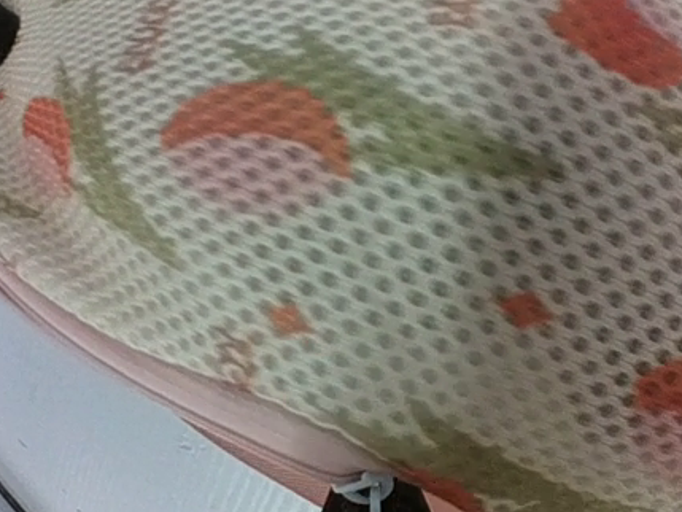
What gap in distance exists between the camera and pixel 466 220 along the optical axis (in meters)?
0.078

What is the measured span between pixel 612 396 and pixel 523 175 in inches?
1.42

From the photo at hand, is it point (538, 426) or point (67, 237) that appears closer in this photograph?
point (538, 426)

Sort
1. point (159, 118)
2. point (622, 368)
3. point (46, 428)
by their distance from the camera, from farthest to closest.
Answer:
point (46, 428) → point (159, 118) → point (622, 368)

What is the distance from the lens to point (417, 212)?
8.0cm

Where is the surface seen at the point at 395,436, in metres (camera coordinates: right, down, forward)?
(0.008, 0.027, 0.078)

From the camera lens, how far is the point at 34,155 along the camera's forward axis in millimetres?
103

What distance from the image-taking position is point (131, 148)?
93 mm

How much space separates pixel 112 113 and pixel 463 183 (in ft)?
0.219

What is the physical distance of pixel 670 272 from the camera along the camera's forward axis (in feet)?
0.237

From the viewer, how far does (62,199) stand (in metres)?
0.097

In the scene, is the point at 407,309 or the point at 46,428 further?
the point at 46,428

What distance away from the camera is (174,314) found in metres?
0.086

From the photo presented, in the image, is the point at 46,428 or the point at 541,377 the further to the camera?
the point at 46,428

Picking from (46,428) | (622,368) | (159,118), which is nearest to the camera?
(622,368)

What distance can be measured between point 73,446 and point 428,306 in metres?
0.193

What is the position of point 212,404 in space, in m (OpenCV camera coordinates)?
(-0.021, 0.024, 0.086)

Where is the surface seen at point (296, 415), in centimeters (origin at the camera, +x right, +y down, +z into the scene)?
(-0.7, 2.4, 8.1)

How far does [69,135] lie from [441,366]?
0.083 meters

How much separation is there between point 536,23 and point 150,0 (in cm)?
7.8

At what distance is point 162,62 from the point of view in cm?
9.6

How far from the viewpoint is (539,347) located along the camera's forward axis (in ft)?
0.247
